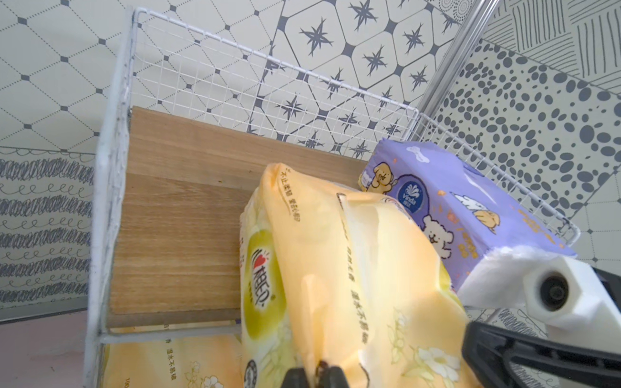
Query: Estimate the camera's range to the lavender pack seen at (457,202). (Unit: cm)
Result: 20.9 centimetres
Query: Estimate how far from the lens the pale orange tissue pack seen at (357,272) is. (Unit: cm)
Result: 12.3 centimetres
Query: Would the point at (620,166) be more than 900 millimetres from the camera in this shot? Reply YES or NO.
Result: NO
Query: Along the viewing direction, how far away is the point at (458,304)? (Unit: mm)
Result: 139 millimetres
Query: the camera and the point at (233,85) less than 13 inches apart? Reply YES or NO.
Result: NO
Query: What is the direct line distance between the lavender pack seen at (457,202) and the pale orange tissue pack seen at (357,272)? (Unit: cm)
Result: 11.9 centimetres
